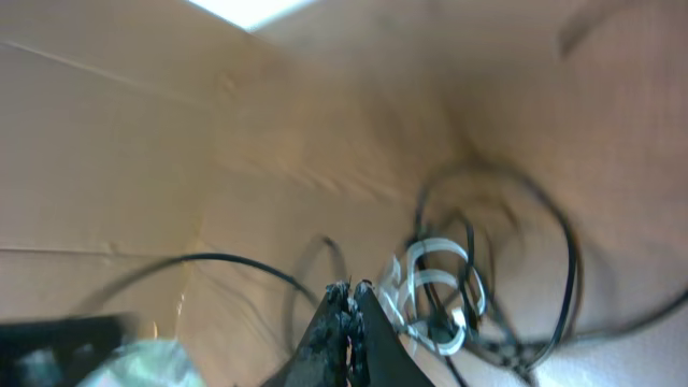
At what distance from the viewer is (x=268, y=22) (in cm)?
78.8

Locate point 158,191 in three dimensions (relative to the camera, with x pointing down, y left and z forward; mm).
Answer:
(1, 434, 828)

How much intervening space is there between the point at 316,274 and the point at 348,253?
0.239 feet

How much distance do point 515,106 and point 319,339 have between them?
33.0cm

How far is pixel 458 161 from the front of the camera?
0.362 metres

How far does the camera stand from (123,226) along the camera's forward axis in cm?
79.3

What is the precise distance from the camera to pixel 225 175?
2.660 feet

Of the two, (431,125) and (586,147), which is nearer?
(586,147)

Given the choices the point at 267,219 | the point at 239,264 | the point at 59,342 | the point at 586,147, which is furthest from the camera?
the point at 239,264

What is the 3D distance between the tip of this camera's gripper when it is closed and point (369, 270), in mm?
342

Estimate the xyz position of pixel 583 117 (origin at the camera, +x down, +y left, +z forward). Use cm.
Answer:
(-6.0, -19.9, 28.3)

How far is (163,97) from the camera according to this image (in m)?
0.803

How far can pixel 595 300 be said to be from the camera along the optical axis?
0.257 meters

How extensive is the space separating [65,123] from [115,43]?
19.5 centimetres

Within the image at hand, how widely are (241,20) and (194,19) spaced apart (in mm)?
109

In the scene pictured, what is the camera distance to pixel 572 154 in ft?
0.933

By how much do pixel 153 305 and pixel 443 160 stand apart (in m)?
0.820

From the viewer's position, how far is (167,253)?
86.4 centimetres

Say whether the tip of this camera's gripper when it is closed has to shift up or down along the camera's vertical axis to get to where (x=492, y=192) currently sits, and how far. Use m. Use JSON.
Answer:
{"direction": "up", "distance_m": 0.034}

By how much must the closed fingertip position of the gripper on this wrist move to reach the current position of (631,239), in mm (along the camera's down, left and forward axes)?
(-1, -208, 152)

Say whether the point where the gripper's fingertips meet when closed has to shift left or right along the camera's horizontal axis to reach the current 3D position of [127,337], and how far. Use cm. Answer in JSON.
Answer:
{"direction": "left", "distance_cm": 12.1}

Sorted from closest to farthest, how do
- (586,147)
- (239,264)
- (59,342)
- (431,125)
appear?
(59,342), (586,147), (431,125), (239,264)

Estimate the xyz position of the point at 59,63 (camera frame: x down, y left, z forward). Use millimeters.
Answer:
(-252, 554, 681)

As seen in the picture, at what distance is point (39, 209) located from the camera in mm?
696

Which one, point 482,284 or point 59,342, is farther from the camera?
point 482,284

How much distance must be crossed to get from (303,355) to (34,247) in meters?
0.893

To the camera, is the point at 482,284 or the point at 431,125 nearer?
the point at 482,284
